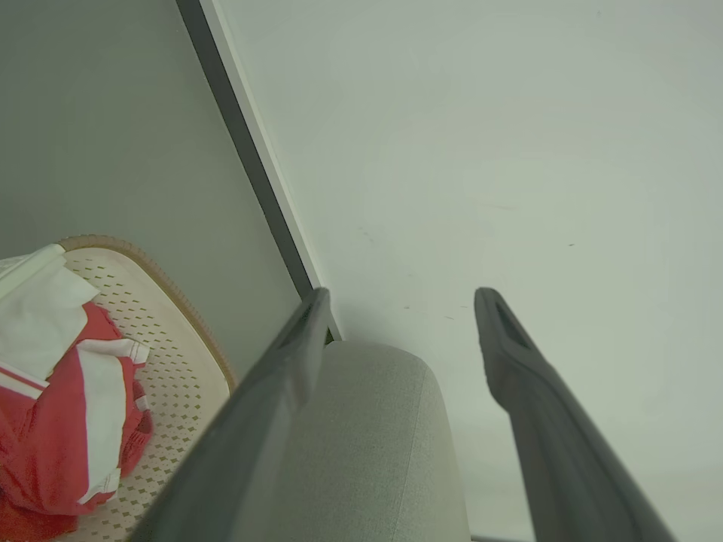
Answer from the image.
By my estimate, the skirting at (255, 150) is 68.6 centimeters from the camera.
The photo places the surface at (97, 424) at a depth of 38.4 centimeters.
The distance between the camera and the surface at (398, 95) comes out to 57.9 centimeters.
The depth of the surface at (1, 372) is 31.7 centimeters.
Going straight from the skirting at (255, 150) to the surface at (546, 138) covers 49.9 centimeters.
